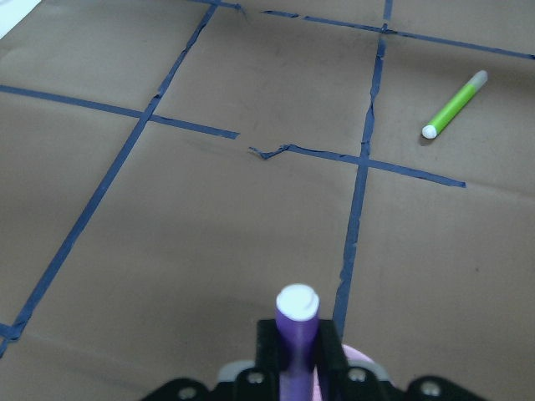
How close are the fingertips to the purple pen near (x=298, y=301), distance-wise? Around 0.031 m, I'd say.
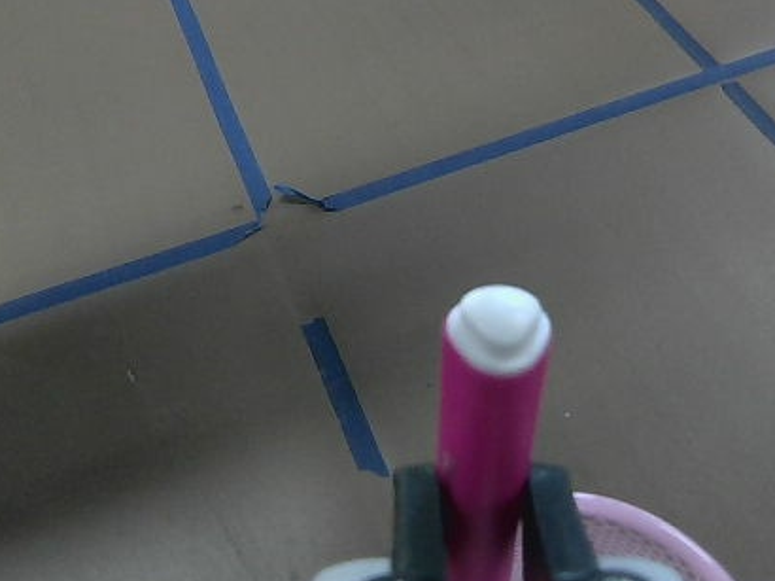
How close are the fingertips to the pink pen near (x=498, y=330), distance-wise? Around 0.055 m, I'd say.
